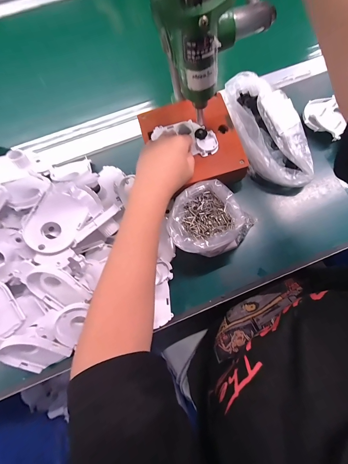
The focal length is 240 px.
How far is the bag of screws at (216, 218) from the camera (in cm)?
37.2
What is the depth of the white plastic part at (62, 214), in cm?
35.4
